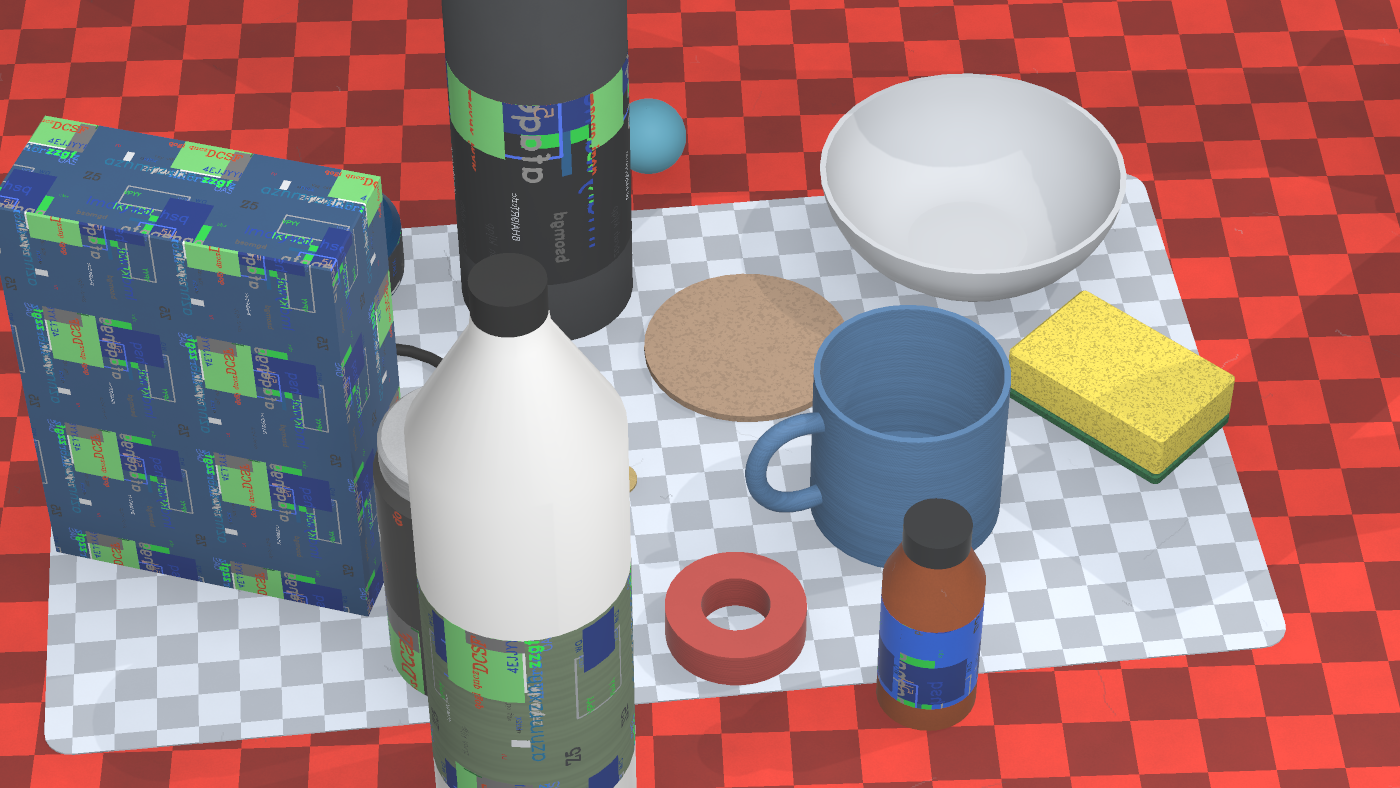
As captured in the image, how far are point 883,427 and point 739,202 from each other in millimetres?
188

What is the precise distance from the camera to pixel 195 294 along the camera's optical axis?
1419 mm

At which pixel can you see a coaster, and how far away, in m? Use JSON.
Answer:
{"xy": [739, 346], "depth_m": 1.664}

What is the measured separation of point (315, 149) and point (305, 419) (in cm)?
35.6

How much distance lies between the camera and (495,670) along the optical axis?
1.341m

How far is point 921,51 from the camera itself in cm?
183.9

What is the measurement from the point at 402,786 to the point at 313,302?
0.226 meters

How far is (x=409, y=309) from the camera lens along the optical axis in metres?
1.689

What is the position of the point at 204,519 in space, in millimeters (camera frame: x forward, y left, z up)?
(1523, 228, -58)

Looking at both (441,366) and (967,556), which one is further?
(967,556)

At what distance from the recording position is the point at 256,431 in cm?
147.0

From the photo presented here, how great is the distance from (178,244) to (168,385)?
0.089 m

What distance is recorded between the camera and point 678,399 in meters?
1.639

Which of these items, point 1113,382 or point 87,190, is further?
point 1113,382

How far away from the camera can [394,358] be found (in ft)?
4.929

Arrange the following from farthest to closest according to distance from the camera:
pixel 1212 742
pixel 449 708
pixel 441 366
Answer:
pixel 1212 742 > pixel 449 708 > pixel 441 366

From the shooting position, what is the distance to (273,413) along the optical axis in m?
1.459

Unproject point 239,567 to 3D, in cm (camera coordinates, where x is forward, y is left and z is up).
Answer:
(154.0, 21.4, -8.1)
